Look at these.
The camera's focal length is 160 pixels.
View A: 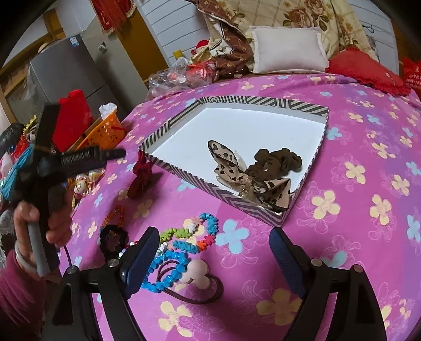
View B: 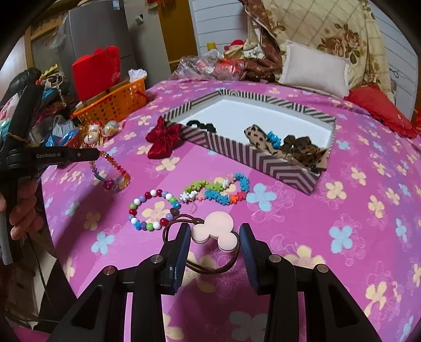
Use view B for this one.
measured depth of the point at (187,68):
739 millimetres.
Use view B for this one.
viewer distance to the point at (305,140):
205 millimetres.
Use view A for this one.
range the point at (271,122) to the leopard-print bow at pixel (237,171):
155 millimetres.
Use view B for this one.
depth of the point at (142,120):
417 millimetres.
